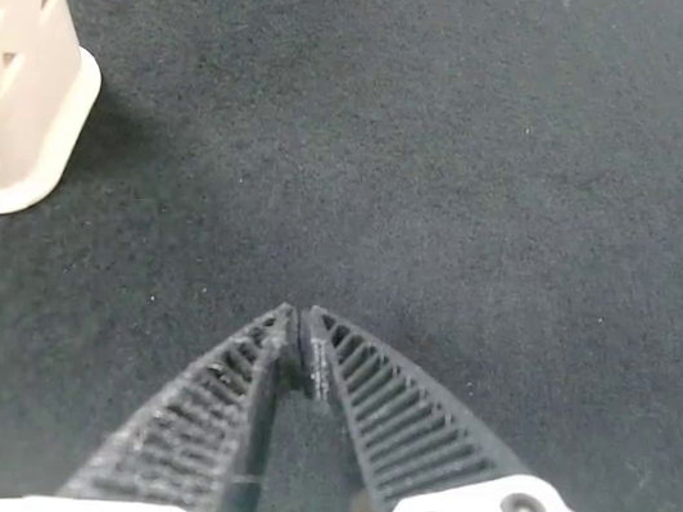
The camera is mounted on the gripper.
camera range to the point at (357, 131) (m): 0.219
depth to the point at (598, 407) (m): 0.186
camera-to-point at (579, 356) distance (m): 0.193
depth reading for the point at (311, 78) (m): 0.227
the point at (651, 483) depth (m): 0.178
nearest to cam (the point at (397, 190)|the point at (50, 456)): point at (50, 456)
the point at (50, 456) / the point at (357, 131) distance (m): 0.145
